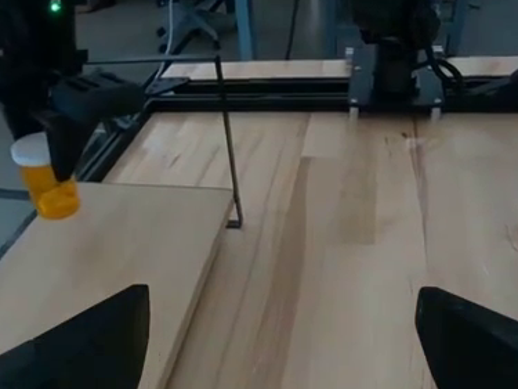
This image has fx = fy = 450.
Relative to my fingers, the white cap at (29, 151) is on my left.
The camera sees the white cap at (29, 151) at a depth of 0.360 m.
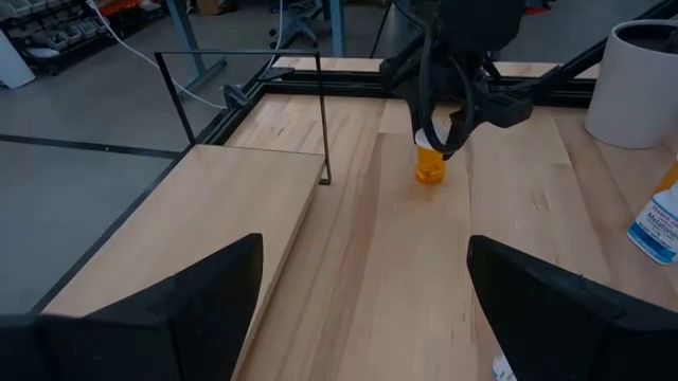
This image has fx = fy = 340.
Relative to my fingers, the white bottle is on my right.
The camera sees the white bottle at a depth of 0.346 m.
